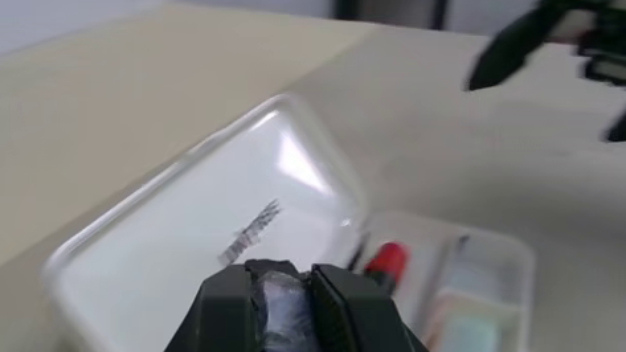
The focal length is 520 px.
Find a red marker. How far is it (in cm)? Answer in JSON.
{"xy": [387, 266], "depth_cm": 25.5}
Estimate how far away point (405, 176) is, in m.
0.35
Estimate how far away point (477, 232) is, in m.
0.29
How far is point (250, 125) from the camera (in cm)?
24.3
